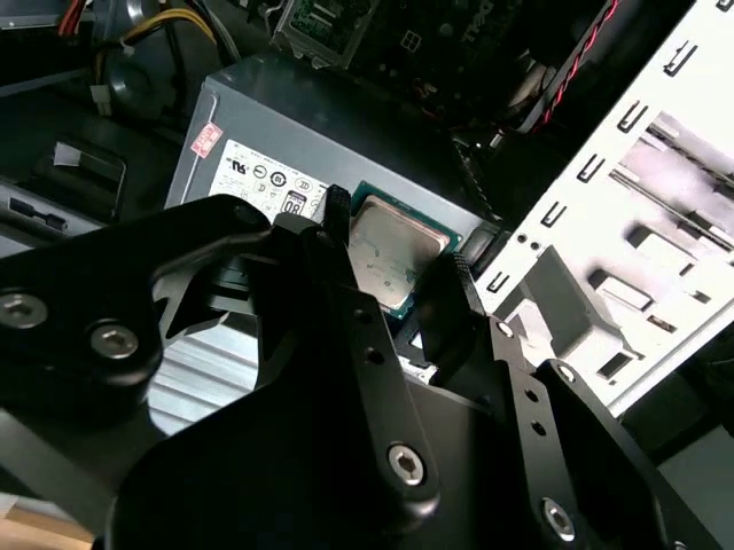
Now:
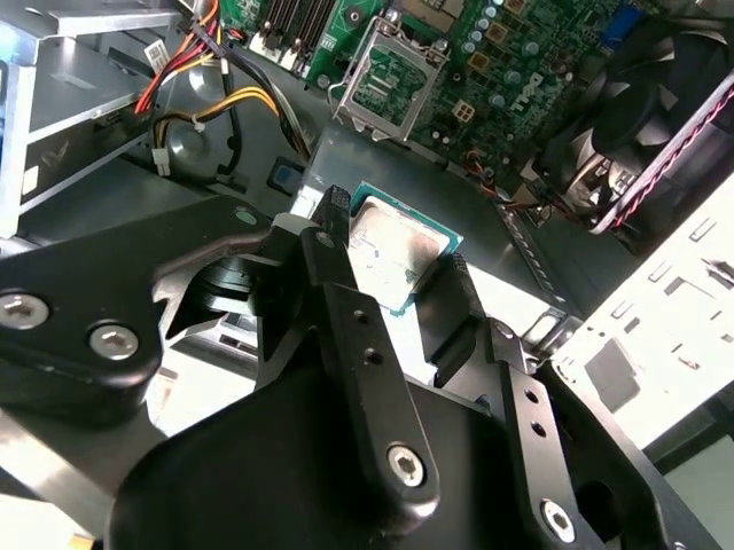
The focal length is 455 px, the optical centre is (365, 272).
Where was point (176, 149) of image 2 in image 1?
[117, 88]
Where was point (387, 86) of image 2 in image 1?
[330, 15]
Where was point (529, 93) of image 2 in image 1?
[479, 22]
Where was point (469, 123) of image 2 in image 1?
[416, 53]
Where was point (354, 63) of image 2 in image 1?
out of view
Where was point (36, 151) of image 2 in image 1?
out of view
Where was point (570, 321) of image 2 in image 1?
[504, 236]
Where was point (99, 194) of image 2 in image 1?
[23, 121]
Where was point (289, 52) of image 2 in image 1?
out of view
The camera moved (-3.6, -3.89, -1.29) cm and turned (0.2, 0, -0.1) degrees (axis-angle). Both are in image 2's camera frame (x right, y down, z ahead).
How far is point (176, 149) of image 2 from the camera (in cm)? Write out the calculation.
Same point in image 1: (117, 88)
Lens distortion: small
Corrected for the turn = (117, 88) rotated by (-0.2, 0, 0.1) degrees = (118, 89)
Parallax in y = 89 - 149 = -60 px
Pixels from centre = 89 - 272 = -183 px
Depth = (focal length × move down - pixels from centre × move ahead) / parallax = (455 × (-3.89) - (-183) × (-1.29)) / (-60) = (-1769.95 - 236.07) / (-60) = -2006.02 / (-60) = 33.4 cm
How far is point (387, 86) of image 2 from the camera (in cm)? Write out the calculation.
Same point in image 1: (330, 15)
Lens distortion: small
Corrected for the turn = (330, 15) rotated by (-0.2, 0, 0.1) degrees = (331, 17)
Parallax in y = 17 - 86 = -69 px
Pixels from centre = 17 - 272 = -255 px
Depth = (focal length × move down - pixels from centre × move ahead) / parallax = (455 × (-3.89) - (-255) × (-1.29)) / (-69) = (-1769.95 - 328.95) / (-69) = -2098.9 / (-69) = 30.4 cm
